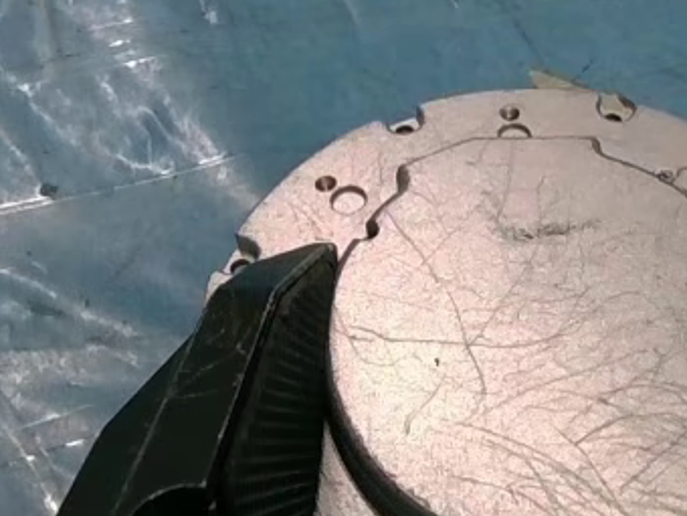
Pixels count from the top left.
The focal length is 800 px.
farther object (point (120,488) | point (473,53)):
Point (473,53).
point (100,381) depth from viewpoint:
0.133 metres.
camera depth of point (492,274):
0.096 metres.
